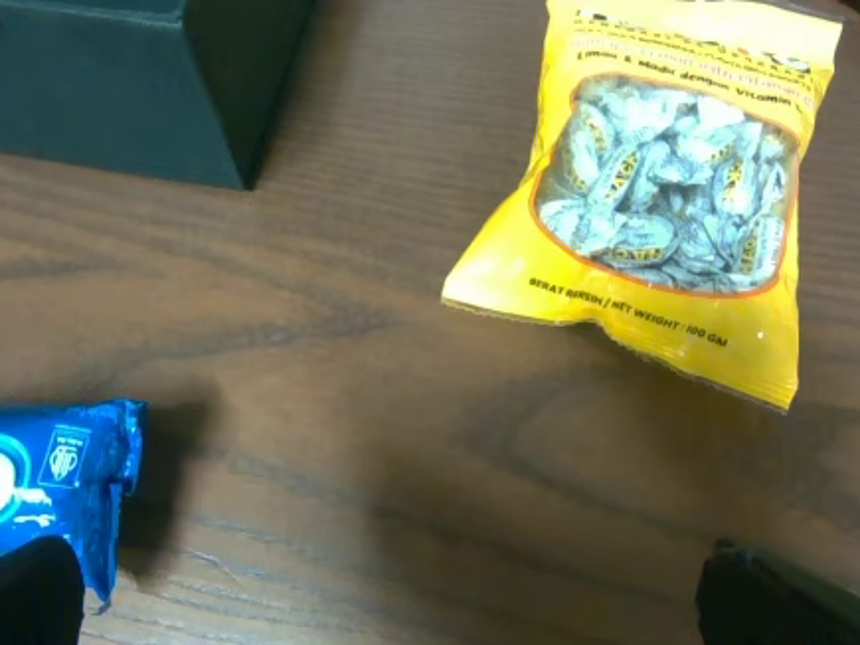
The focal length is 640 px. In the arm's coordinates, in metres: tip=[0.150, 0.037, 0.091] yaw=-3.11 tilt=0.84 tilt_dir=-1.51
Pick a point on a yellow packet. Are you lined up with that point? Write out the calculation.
Yellow packet: at (635, 240)
Spot straight below the gripper: (401, 612)
Offset right in the image ≈ 0.074 m
Offset up in the image ≈ 0.107 m
Image right, in the arm's axes = (cos(yaw), sin(yaw)) = (cos(-3.11), sin(-3.11)) = (-1.000, -0.032)
Image up, in the arm's axes = (-sin(yaw), cos(yaw)) = (0.032, -1.000)
Move = offset right · image right + offset up · image up = 0.074 · (-1.000, -0.032) + 0.107 · (0.032, -1.000) = (-0.071, -0.109) m
Target = tip + move = (0.150, 0.037) + (-0.071, -0.109) = (0.079, -0.072) m
Length of the move = √((-0.071)² + (-0.109)²) = 0.130 m
Lined up (within 0.02 m)? 0.130 ≥ 0.02, so no
